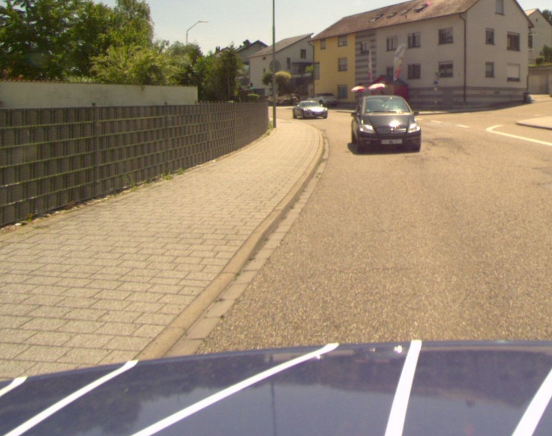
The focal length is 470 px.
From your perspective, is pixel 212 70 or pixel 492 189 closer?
pixel 492 189

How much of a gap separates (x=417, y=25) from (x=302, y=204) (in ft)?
117

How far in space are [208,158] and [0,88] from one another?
22494 millimetres

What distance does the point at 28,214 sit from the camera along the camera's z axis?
23.8ft

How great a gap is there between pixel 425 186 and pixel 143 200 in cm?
458

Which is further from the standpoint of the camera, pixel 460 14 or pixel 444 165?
pixel 460 14

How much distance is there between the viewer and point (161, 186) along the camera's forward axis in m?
8.96

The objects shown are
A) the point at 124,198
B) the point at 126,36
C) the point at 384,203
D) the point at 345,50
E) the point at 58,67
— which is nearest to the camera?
the point at 384,203

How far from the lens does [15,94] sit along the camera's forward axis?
1147 inches

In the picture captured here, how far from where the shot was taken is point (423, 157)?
470 inches

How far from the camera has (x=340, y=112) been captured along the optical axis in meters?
40.7

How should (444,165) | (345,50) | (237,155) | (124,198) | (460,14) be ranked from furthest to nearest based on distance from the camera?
(345,50) > (460,14) > (237,155) > (444,165) > (124,198)

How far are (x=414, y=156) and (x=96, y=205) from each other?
25.2 feet

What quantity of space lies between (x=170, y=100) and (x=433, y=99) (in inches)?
807

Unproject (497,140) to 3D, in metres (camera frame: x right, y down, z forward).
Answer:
(7.27, -2.31, 14.52)

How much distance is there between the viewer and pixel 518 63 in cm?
3625

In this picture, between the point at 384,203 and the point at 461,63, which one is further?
the point at 461,63

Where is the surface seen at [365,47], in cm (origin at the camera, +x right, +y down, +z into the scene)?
(880, -1706, 4654)

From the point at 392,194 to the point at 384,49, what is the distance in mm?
38417

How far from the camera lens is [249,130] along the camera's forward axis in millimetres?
14827

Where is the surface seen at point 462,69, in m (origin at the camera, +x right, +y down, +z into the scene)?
(14.41, -11.24, 34.05)

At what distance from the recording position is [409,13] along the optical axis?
39.9m

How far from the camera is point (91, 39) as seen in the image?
3579 cm
